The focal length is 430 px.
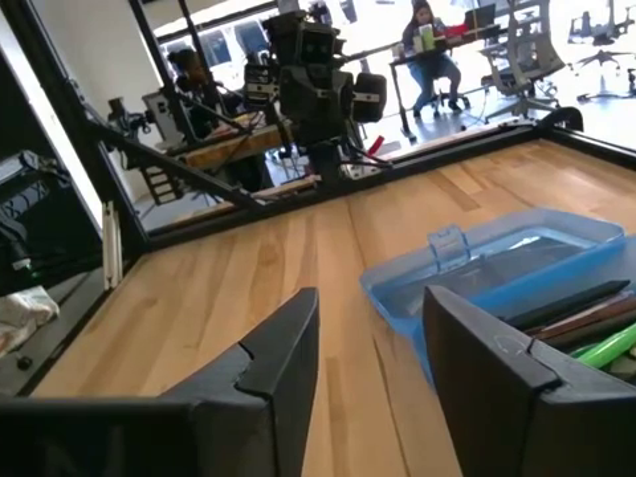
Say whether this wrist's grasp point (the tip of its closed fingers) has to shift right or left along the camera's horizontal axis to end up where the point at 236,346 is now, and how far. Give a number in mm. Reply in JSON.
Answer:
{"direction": "left", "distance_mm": 30}

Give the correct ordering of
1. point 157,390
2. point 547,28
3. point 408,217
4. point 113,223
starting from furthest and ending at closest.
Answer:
point 547,28
point 113,223
point 408,217
point 157,390

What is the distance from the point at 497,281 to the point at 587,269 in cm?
7.4

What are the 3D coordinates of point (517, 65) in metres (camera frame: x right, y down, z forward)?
(1.618, -1.402, 3.402)

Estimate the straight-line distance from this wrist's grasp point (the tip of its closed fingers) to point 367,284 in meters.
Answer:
0.337

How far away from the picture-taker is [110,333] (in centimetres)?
52.7

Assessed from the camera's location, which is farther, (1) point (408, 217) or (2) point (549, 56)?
(2) point (549, 56)

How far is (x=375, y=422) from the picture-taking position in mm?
291

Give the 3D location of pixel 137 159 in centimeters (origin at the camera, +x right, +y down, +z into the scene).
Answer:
(-30.4, -13.3, 74.3)

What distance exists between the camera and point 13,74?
107.16 inches

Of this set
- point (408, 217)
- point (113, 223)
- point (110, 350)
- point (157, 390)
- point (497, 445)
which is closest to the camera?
point (497, 445)

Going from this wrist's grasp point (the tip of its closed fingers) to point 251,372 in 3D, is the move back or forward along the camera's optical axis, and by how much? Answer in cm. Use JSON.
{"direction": "back", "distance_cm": 4.4}

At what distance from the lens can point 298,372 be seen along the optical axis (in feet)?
0.249

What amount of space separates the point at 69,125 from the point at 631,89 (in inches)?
162.23

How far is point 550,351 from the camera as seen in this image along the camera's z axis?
70 mm

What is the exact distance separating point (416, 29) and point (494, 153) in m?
3.246

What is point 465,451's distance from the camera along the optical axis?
0.268 ft

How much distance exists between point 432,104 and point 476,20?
0.722m

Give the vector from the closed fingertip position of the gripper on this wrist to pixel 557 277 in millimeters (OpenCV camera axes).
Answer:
(176, 13, 227)

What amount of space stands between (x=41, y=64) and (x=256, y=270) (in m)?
0.445

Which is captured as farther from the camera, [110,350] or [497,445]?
[110,350]

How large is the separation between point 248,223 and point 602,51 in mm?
3962

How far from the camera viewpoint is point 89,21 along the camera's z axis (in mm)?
3301

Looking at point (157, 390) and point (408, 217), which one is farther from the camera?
point (408, 217)

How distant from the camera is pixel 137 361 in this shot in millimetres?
450

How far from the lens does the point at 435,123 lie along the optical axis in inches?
136.71

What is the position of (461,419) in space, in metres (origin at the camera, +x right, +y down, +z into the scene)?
(0.028, 0.035, 0.083)
